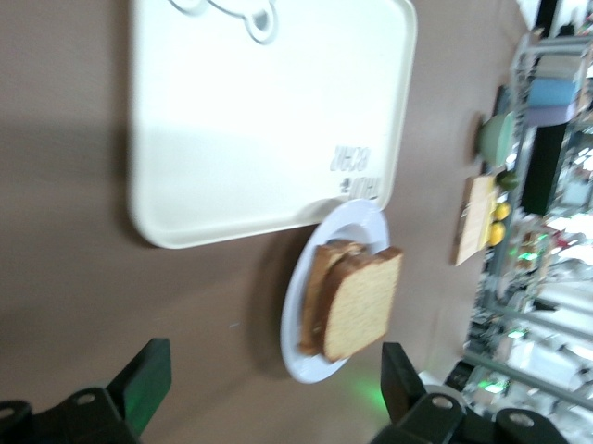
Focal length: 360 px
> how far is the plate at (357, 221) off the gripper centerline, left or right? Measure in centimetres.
7.6 cm to the right.
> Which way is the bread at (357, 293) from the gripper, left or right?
Right.
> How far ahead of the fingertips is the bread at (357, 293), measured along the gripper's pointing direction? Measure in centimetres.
19.4 cm.
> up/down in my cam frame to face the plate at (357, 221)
Up.
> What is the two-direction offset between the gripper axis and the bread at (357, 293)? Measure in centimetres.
6.8 cm to the right; 2.3 cm down.
